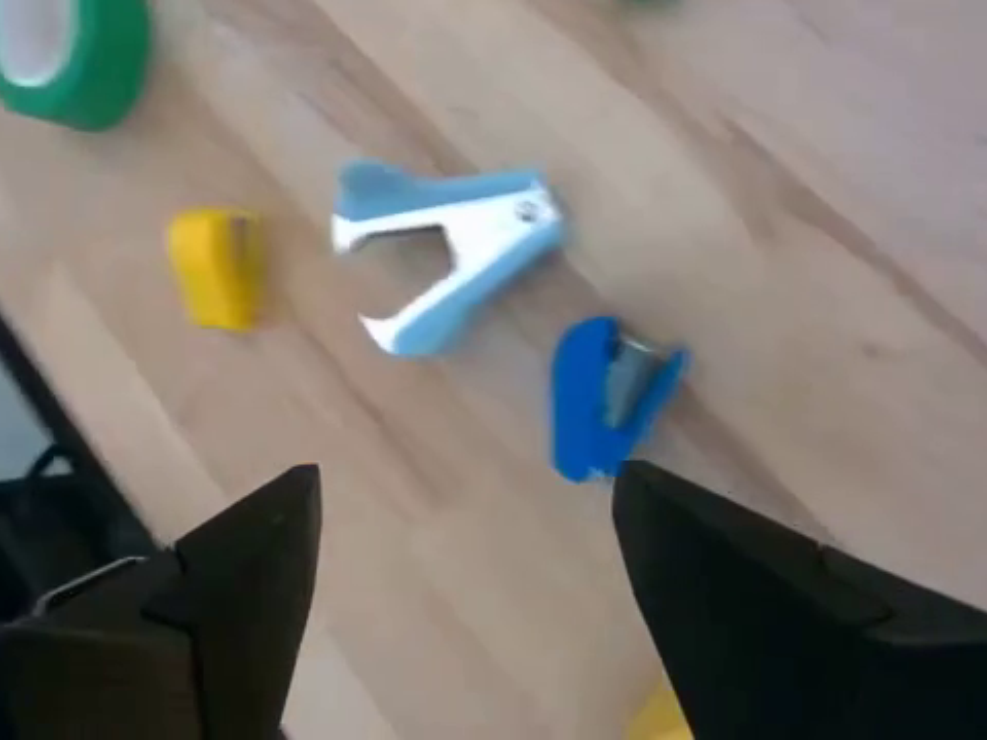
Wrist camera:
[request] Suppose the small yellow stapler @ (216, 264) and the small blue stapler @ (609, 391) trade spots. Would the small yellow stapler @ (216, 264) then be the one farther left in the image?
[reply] No.
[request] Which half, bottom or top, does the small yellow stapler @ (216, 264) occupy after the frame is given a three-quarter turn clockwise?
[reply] Bottom.
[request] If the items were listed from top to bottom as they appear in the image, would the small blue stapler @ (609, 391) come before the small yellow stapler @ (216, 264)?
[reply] No.
